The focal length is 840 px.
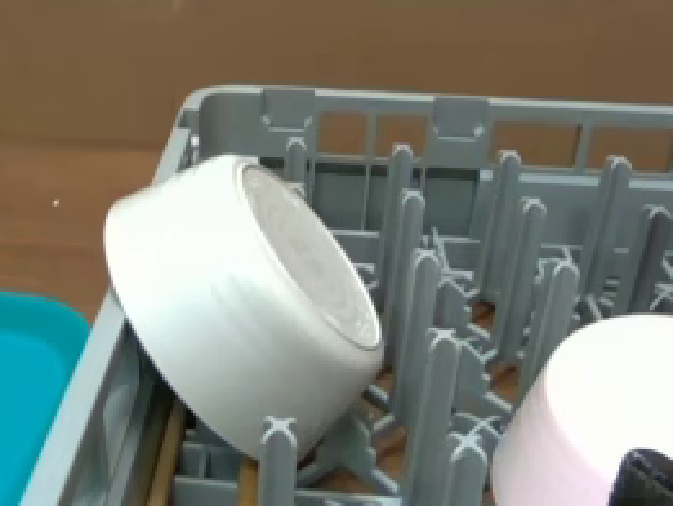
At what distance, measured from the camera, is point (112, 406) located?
259 mm

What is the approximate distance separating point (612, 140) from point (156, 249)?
306 millimetres

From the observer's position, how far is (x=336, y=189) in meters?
0.491

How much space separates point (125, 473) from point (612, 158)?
30.6 cm

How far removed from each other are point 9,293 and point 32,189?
130 mm

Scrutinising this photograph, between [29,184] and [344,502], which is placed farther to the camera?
[29,184]

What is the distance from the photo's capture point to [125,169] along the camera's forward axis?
599 mm

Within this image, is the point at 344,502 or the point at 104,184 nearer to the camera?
the point at 344,502

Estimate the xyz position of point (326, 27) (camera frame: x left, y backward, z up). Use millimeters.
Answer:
(8, -584, 159)

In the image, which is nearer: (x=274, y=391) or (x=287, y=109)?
(x=274, y=391)

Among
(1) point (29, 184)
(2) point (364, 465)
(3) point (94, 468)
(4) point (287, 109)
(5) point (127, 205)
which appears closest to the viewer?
(3) point (94, 468)

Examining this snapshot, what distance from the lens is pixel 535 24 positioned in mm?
580

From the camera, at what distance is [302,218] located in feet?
1.108

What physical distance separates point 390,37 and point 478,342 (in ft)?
0.818

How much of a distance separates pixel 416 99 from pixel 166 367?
0.257 meters

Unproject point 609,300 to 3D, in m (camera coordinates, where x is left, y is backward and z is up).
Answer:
(-0.141, -0.472, -0.024)

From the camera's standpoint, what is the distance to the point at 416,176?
1.599ft

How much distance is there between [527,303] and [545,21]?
0.796 ft

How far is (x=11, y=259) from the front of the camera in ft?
1.575

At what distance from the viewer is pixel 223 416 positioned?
27.2 cm

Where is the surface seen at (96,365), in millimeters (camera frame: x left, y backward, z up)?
(72, -247, -34)

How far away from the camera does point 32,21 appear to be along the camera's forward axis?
588mm

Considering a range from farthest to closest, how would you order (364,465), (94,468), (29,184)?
(29,184) → (364,465) → (94,468)
